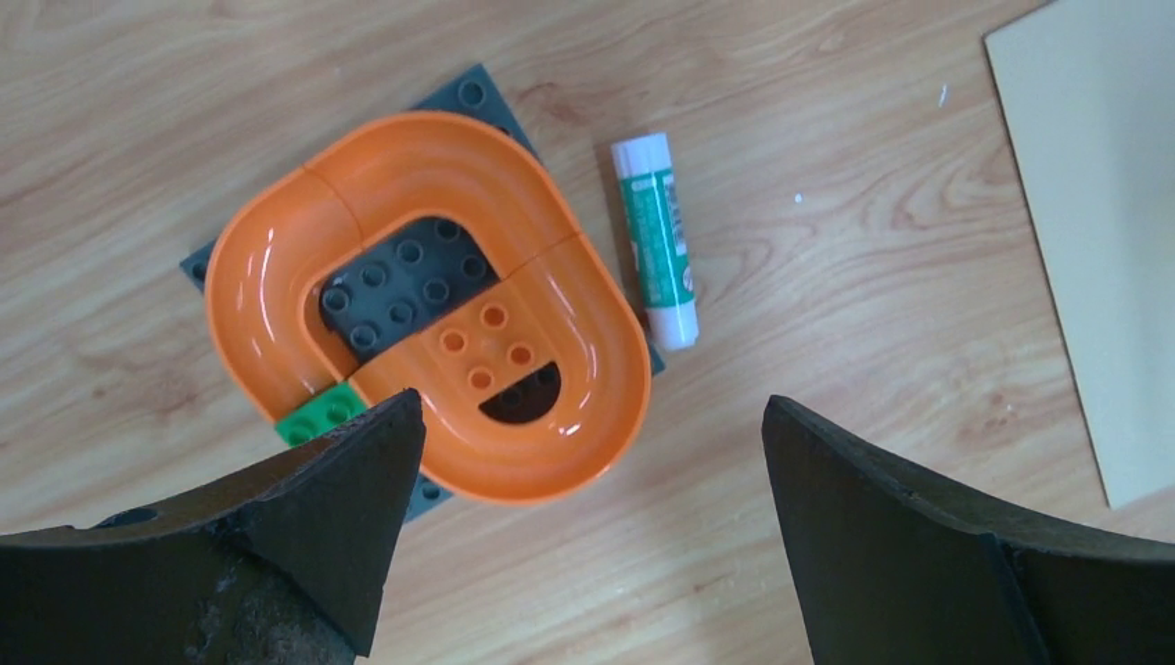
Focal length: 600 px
Check whether the white-and-green glue stick measures more than 4 cm from side to side. No.
Estimate depth: the dark grey studded baseplate. (Unit: cm) 21.1
What's the physical length of the white-and-green glue stick (cm)? 7.6
Straight-line distance, the dark grey studded baseplate @ column 402, row 284 to the oval orange toy track @ column 276, row 265 (cm)? 4.0
